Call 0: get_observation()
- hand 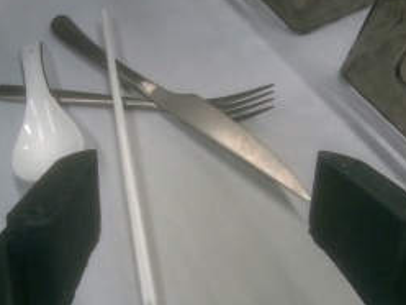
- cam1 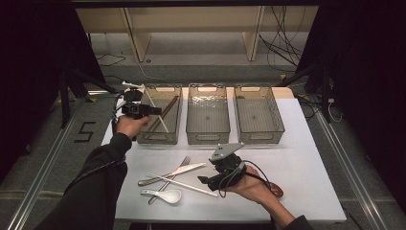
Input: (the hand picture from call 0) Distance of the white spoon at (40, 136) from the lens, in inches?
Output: It's roughly 8.3 in from the lens.
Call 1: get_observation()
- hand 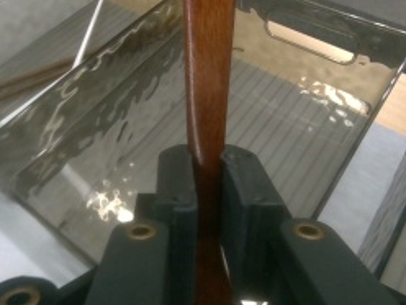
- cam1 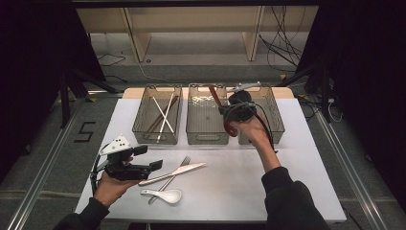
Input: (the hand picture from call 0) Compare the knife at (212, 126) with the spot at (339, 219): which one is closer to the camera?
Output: The spot at (339, 219), it seems.
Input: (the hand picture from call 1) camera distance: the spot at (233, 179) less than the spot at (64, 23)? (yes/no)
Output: yes
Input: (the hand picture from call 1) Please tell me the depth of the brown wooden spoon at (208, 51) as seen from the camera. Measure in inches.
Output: 3.2 in, roughly.
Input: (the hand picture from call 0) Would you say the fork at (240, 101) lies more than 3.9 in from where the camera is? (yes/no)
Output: yes
